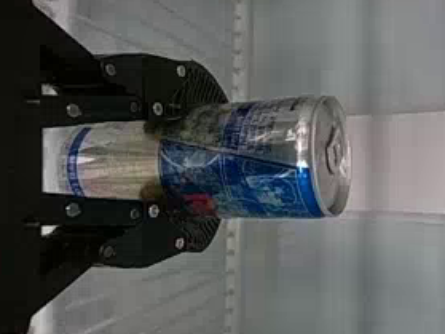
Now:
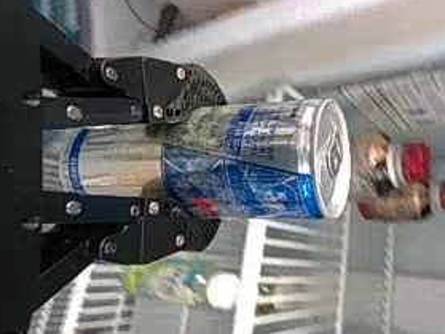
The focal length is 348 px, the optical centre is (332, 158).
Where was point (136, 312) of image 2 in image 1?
out of view
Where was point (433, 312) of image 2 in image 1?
hidden
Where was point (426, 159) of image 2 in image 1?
out of view
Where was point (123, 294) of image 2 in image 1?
out of view
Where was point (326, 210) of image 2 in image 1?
moved
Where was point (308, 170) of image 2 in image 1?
moved
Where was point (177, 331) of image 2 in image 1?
out of view
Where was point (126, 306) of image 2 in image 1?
out of view
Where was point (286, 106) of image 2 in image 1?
moved
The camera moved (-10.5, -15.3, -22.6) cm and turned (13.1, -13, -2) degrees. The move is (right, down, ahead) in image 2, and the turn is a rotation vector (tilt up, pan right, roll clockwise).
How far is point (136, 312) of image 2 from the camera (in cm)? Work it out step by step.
Match in image 1: out of view, so can't triangulate
Estimated depth ≈ 50.2 cm
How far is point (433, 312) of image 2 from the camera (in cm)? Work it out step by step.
Match in image 1: hidden, so can't triangulate
Estimated depth ≈ 52.8 cm
